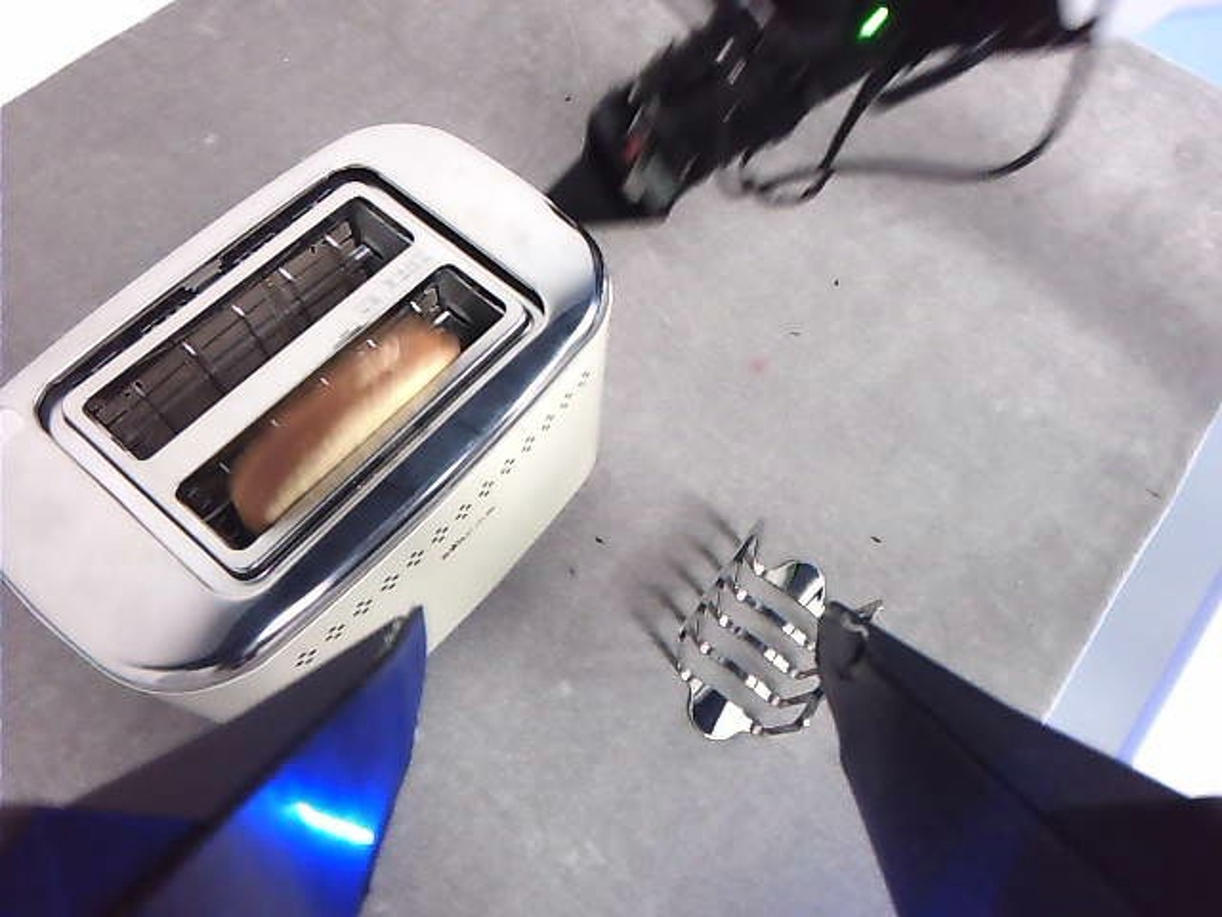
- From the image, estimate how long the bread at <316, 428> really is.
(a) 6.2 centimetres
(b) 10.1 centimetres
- b
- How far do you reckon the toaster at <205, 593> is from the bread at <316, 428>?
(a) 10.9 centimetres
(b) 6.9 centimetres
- b
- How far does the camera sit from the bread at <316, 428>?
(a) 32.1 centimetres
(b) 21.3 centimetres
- a
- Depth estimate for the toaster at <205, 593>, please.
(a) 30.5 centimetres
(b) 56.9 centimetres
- a
